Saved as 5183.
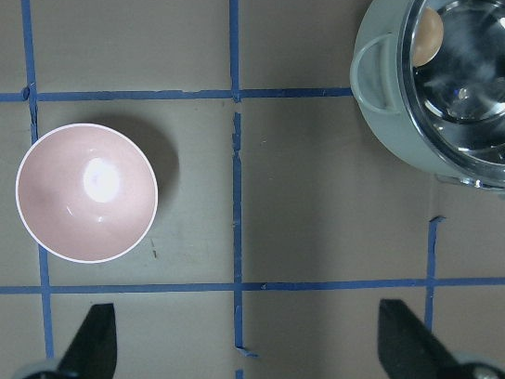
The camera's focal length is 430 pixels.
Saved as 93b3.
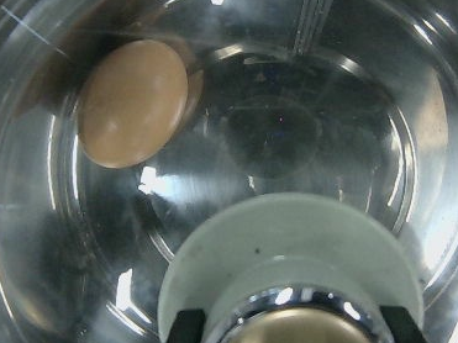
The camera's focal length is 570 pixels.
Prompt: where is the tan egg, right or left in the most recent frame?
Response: left

